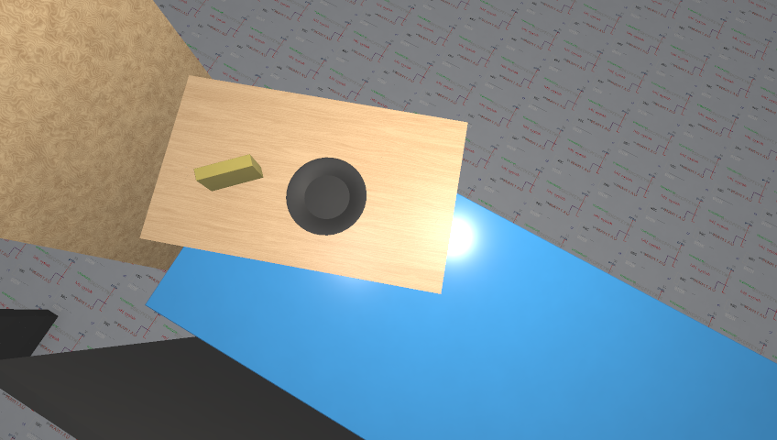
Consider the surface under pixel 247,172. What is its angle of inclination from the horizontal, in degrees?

90°

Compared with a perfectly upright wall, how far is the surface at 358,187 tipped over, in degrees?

77°

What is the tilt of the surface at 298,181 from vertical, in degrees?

76°

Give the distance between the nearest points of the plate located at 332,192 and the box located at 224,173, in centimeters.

6.5cm

